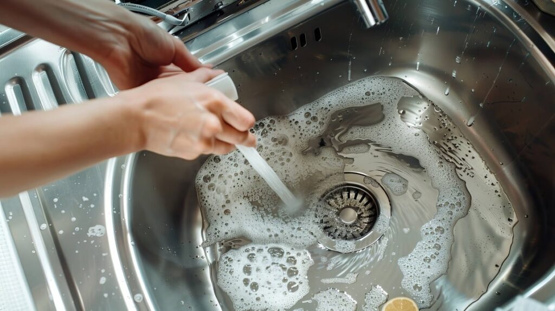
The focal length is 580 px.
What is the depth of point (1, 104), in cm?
67.8
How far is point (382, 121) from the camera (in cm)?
82.2
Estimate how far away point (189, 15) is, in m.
0.735
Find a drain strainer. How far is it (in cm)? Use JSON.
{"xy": [353, 214], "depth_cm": 77.5}
